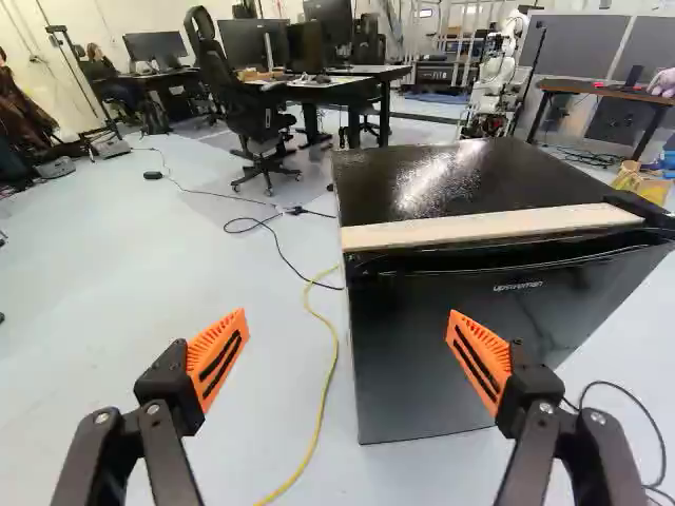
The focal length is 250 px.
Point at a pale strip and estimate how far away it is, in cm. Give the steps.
Position in the image: (544, 220)
Edge pixels: (341, 239), (629, 212)
Size in pixels = sqrt((629 - 341)^2 + (239 - 212)^2) = 289 px
Actual size ≈ 41.6 cm
Distance = focal length * actual size / size in pixels = 250 * 41.6 / 289 = 36.0 cm
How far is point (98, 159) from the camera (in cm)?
327.9
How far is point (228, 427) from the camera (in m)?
0.860
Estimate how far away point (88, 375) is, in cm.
101.6
